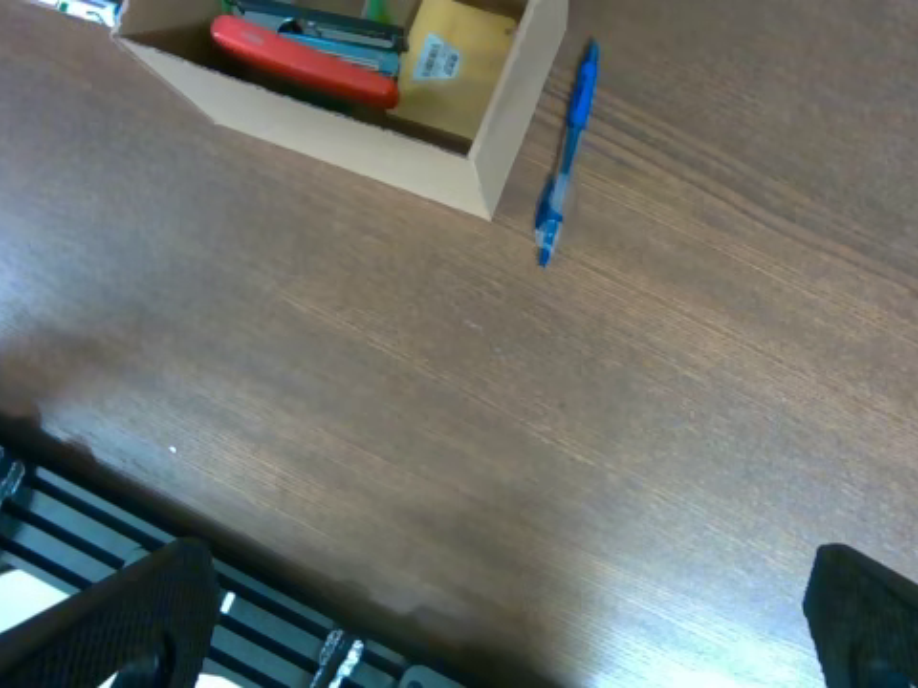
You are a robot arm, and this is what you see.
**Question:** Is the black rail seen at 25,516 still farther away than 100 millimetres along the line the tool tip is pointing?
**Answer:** Yes

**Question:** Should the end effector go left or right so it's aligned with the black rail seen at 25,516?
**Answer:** Left

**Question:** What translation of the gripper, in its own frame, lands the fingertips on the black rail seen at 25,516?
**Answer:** 295 millimetres left, 177 millimetres down, 218 millimetres forward

